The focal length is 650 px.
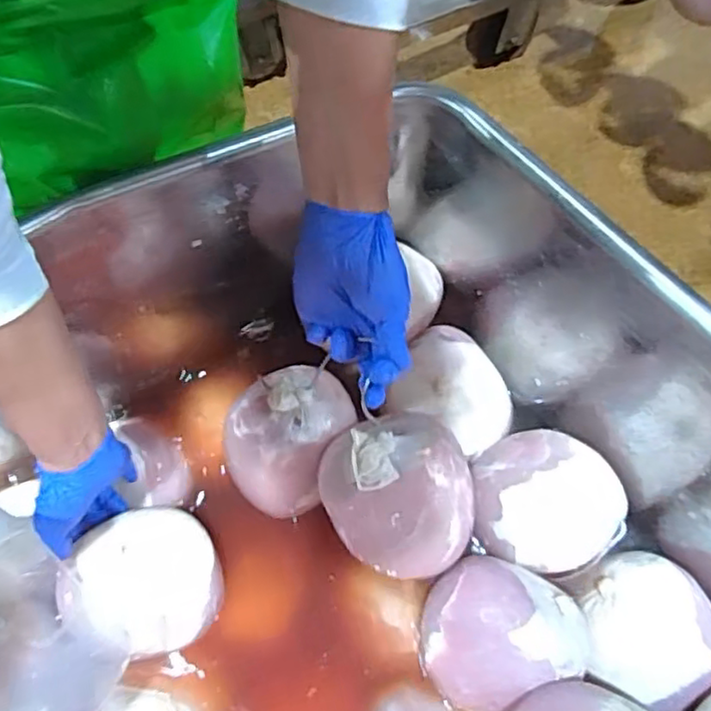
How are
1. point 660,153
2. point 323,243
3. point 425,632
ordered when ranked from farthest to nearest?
point 660,153 → point 425,632 → point 323,243

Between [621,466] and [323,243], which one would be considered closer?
[323,243]

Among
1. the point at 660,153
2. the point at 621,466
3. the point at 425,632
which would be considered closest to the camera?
the point at 425,632

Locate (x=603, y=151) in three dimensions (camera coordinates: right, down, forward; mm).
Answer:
(504, -422, 1406)

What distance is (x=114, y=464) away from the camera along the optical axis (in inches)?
19.96

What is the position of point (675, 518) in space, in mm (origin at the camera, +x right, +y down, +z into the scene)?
(278, 144, 608)

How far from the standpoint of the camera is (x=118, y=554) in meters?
0.550

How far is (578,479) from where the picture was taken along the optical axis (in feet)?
2.008

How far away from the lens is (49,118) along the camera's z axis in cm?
43.1

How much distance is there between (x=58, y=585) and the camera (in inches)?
21.37

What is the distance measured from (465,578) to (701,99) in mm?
1323

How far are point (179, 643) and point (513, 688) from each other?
278mm

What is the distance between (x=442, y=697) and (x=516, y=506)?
17.1 cm

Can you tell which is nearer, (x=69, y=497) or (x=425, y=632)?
(x=69, y=497)

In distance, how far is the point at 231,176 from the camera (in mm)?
704

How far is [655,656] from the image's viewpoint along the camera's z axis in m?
0.568

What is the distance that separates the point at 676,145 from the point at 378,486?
1197 millimetres

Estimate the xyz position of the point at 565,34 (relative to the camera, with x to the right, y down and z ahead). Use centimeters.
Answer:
(48.8, -75.8, 160.1)

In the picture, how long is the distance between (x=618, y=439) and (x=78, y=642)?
1.624 feet

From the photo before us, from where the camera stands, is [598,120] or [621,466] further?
[598,120]

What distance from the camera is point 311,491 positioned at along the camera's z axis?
60.1cm

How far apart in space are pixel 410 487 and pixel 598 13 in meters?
1.523

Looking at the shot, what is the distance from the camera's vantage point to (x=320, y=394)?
593 millimetres
